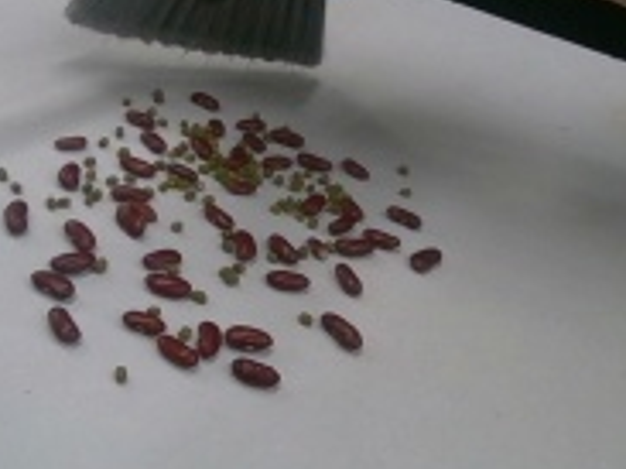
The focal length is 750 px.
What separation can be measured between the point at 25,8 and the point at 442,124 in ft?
0.83

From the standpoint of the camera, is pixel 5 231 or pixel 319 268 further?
pixel 319 268

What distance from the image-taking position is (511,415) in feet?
0.85

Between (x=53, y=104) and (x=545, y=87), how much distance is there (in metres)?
0.31

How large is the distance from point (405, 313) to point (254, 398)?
0.08 m

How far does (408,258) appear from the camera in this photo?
0.32 m

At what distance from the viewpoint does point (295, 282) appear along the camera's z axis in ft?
0.92

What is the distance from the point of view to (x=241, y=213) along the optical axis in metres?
0.31

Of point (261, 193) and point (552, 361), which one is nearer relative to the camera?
point (552, 361)

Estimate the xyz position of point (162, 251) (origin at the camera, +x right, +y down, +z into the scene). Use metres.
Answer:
(-0.057, 0.006, 0.275)

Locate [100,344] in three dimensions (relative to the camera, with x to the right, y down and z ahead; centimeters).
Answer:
(-6.9, 3.6, 23.6)

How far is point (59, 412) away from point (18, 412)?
0.039 feet

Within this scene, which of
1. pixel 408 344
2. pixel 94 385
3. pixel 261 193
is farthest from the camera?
pixel 261 193

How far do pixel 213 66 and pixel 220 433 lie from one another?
25.1cm

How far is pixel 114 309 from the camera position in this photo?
0.25 meters

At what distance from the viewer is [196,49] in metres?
0.39

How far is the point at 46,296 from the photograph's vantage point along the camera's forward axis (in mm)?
246

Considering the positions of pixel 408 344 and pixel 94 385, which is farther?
pixel 408 344

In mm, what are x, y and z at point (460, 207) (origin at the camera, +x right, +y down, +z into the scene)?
(67, -13, 357)

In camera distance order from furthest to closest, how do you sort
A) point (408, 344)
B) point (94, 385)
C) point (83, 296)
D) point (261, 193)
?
point (261, 193) → point (408, 344) → point (83, 296) → point (94, 385)

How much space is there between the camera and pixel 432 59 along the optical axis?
49.5cm

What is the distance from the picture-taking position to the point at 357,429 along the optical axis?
237mm

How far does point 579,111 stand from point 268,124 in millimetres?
210
